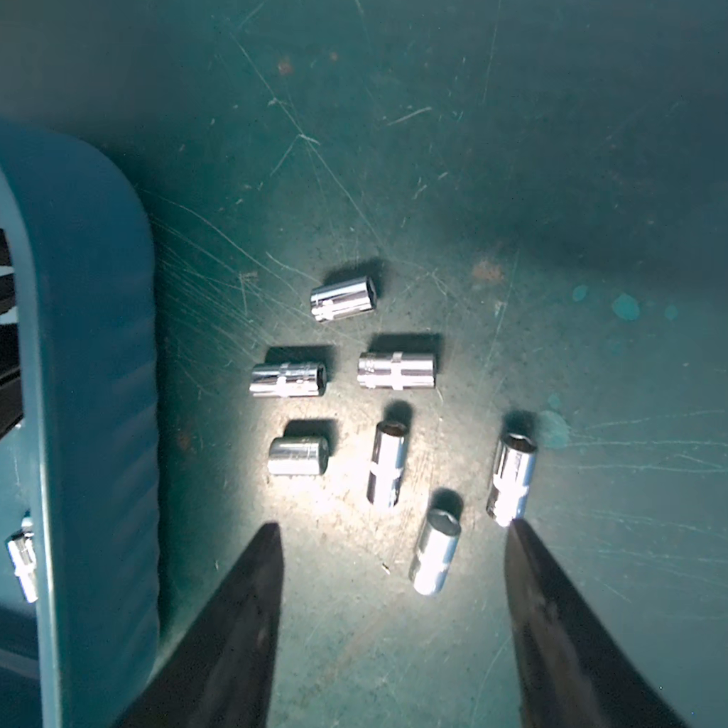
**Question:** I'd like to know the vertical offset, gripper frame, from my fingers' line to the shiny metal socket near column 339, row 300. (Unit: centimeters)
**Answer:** Up by 1.4 centimeters

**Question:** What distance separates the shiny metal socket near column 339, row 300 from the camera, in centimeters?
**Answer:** 16.2 centimeters

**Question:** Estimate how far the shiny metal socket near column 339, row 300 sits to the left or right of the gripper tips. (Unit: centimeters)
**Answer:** Left by 1.6 centimeters

